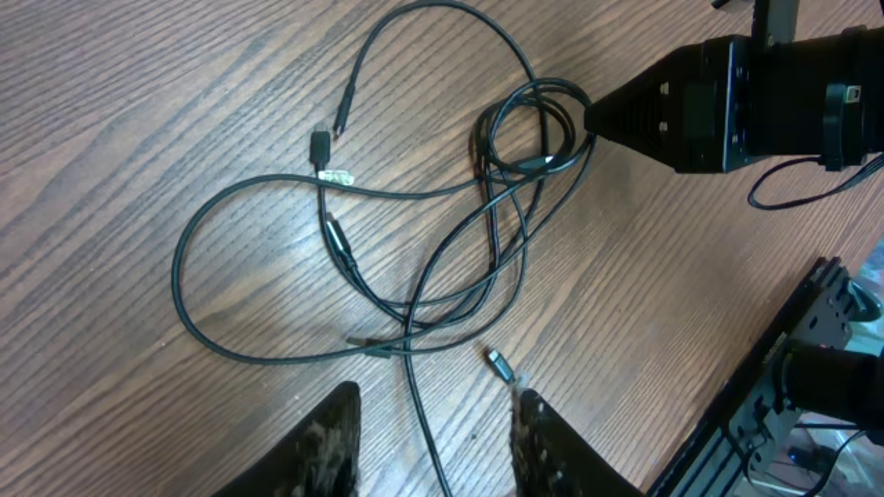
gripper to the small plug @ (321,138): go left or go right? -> Left.
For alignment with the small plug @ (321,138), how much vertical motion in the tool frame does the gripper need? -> 0.2in up.
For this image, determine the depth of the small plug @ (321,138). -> 12.1in.
